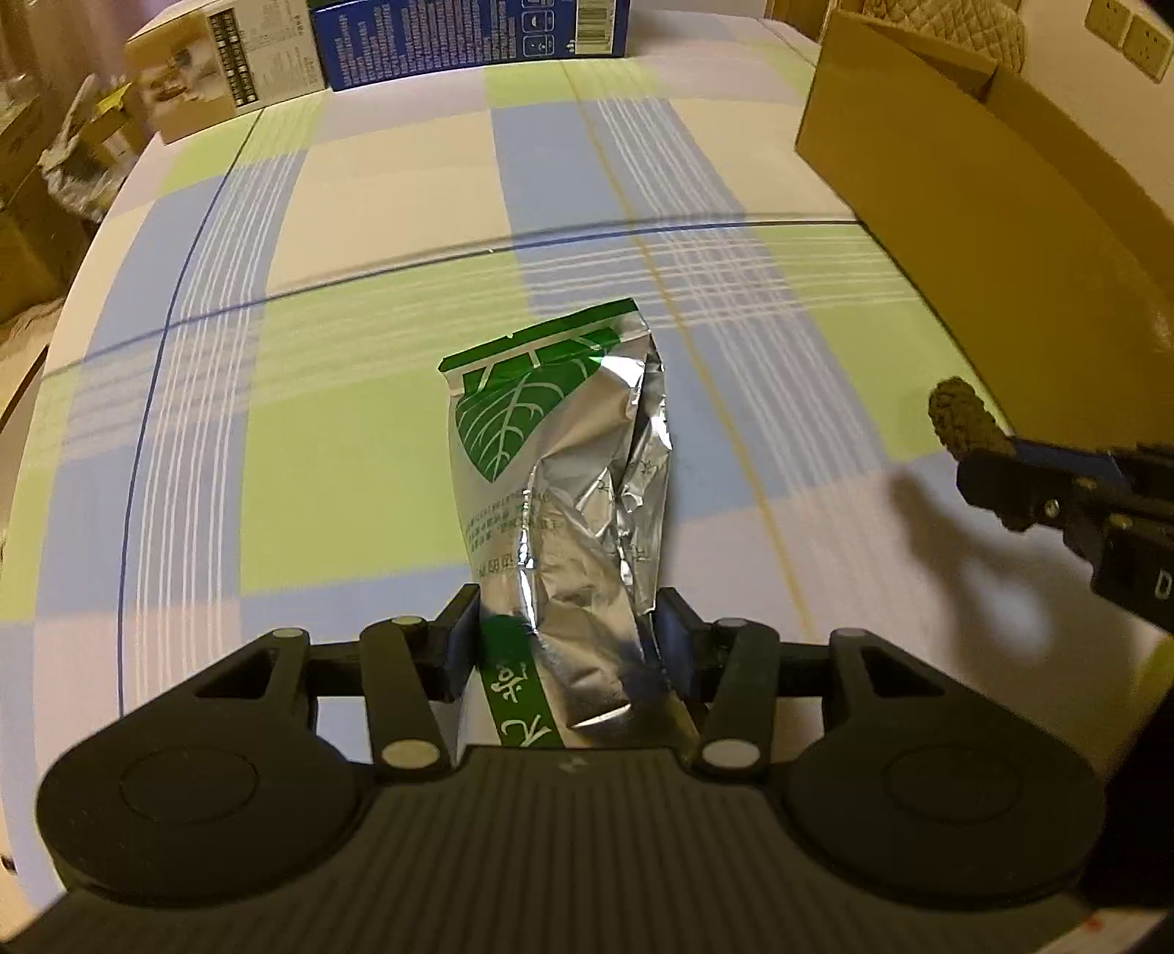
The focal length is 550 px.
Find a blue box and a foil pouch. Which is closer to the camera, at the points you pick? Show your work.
Blue box: at (368, 41), depth ~ 34.6 cm
Foil pouch: at (560, 445), depth ~ 14.9 cm
Depths: 14.9 < 34.6
Closer to the camera: foil pouch
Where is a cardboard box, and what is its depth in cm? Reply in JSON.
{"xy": [218, 61], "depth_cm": 30.9}
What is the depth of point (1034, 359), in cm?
20.4
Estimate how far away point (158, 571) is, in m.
0.190
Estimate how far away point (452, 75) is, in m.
0.387
